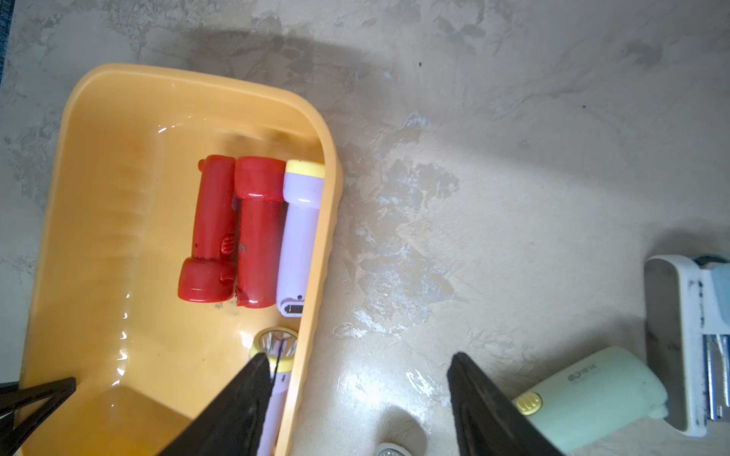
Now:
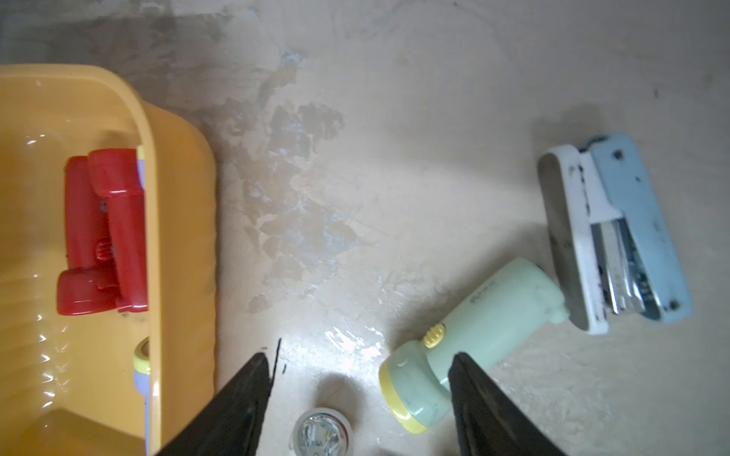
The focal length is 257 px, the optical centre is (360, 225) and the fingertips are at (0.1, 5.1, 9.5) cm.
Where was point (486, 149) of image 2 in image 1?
[594, 239]
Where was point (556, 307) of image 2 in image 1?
[659, 404]
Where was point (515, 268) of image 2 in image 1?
[619, 358]
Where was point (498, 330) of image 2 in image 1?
[598, 414]
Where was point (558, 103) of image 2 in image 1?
[672, 213]
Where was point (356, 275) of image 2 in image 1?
[446, 326]
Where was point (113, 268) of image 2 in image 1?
[230, 263]
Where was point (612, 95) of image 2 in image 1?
[728, 216]
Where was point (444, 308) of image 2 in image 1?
[529, 375]
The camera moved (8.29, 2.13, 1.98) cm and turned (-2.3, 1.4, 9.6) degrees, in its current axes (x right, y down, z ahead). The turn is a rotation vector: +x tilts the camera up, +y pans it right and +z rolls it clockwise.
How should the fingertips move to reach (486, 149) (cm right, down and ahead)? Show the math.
In image 1: (594, 239)
Lens distortion: small
Without the rotation = (594, 239) rotated by (2.3, -1.4, -9.6) degrees = (581, 191)
Shift in x = 581 − 486 = 95 px
Pixels from centre = 581 − 360 = 221 px
Depth = (focal length × move right − pixels from centre × move ahead) / shift = (257 × 8.29 − 221 × 1.98) / 95 = (2130.53 − 437.58) / 95 = 1692.95 / 95 = 17.8 cm
Right of the camera ≈ 8.8 cm
Down from the camera ≈ -4.9 cm
From the fingertips = (right, down, depth) − fingertips = (8.8, -4.9, 17.8) − (0.1, 5.1, 9.5) = (8.7, -10.0, 8.3) cm
Is that point where the fingertips would close? no
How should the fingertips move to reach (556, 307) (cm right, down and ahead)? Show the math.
In image 1: (659, 404)
Lens distortion: small
Without the rotation = (659, 404) rotated by (2.3, -1.4, -9.6) degrees = (662, 336)
Shift in x = 662 − 556 = 106 px
Pixels from centre = 662 − 360 = 302 px
Depth = (focal length × move right − pixels from centre × move ahead) / shift = (257 × 8.29 − 302 × 1.98) / 106 = (2130.53 − 597.96) / 106 = 1532.57 / 106 = 14.5 cm
Right of the camera ≈ 11.1 cm
Down from the camera ≈ 4.3 cm
From the fingertips = (right, down, depth) − fingertips = (11.1, 4.3, 14.5) − (0.1, 5.1, 9.5) = (11.0, -0.8, 5.0) cm
Is that point where the fingertips would close? no
